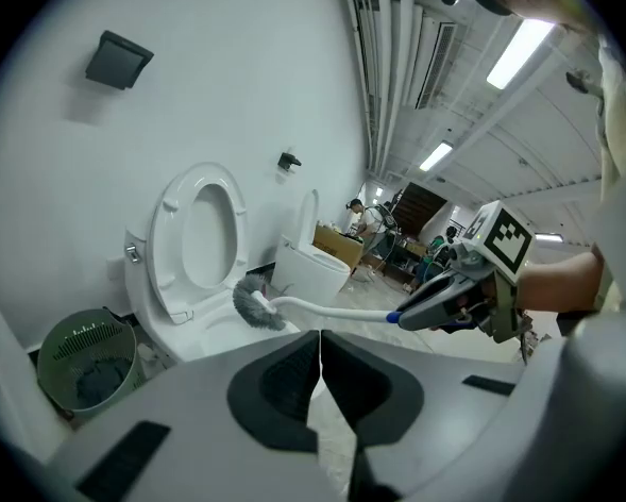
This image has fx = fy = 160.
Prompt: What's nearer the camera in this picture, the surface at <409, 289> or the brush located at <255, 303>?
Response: The brush located at <255, 303>

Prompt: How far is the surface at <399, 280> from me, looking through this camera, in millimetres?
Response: 3743 millimetres

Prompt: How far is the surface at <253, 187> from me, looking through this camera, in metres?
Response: 1.004 metres

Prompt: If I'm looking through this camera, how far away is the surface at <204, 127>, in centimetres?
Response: 52.3 centimetres

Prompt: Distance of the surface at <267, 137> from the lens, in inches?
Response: 34.6 inches

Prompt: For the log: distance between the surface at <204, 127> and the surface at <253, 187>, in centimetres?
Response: 50.1 centimetres

